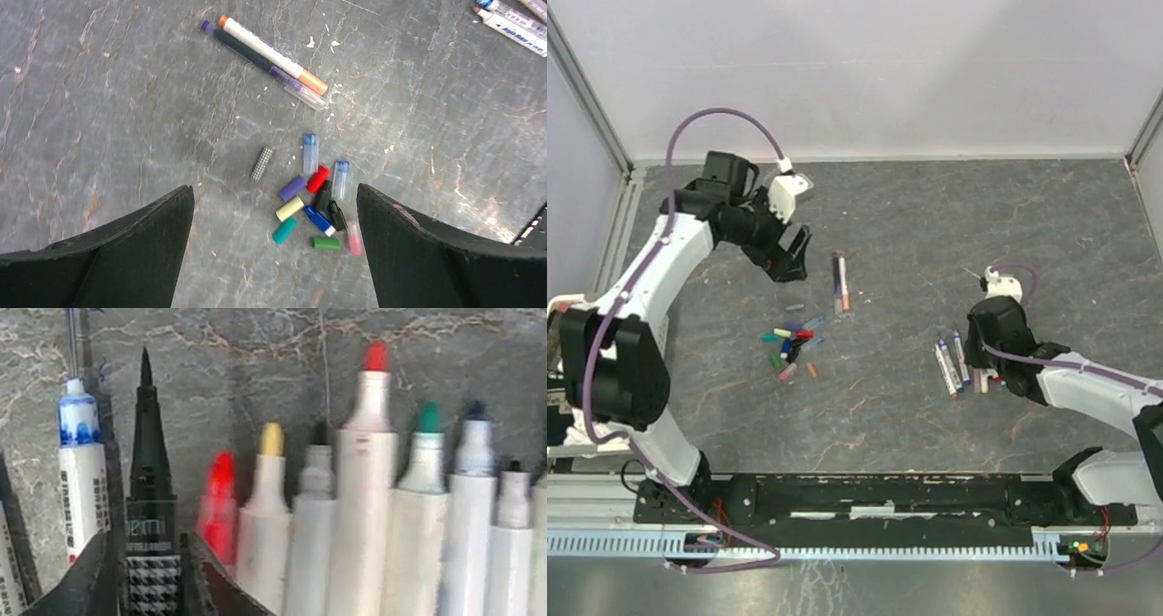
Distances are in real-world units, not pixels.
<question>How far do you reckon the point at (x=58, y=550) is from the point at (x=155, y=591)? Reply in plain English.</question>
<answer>That's roughly 51 millimetres.</answer>
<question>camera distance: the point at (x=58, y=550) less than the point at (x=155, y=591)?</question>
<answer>No.</answer>
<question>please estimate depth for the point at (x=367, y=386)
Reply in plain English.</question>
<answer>Close to 159 millimetres.</answer>
